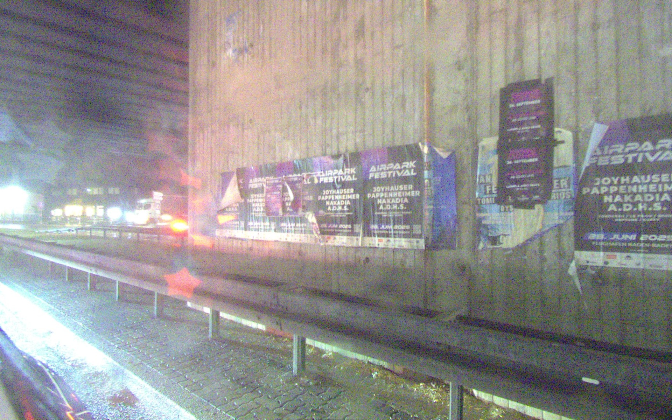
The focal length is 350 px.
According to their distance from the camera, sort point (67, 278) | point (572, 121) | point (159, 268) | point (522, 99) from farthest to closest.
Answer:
point (159, 268) → point (67, 278) → point (522, 99) → point (572, 121)

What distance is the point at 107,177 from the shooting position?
5721 cm

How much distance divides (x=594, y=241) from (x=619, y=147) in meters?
0.55

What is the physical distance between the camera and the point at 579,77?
2.15 metres

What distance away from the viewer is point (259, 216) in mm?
3993

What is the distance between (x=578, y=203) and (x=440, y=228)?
89cm

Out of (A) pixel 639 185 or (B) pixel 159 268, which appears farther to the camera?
(B) pixel 159 268

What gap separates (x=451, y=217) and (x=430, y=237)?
0.22m

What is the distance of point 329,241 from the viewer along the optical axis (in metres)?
3.38

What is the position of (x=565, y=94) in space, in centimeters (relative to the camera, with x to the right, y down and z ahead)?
(147, -69, 218)

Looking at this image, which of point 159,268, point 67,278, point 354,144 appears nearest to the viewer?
point 354,144

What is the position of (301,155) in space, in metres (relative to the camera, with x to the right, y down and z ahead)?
(-0.31, -0.54, 3.67)

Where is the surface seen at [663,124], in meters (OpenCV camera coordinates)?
(1.79, -0.44, 1.88)

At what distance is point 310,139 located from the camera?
3569 mm

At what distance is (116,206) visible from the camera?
186 feet

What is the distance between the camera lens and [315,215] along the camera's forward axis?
136 inches

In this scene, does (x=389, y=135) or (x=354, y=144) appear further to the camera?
(x=354, y=144)

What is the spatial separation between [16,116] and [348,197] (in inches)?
617

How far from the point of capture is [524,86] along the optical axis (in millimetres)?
2322

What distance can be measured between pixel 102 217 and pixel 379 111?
73.6 meters

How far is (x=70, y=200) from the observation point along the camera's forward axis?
59.1 metres

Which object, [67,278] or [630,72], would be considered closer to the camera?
[630,72]

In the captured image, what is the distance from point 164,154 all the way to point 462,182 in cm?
2090
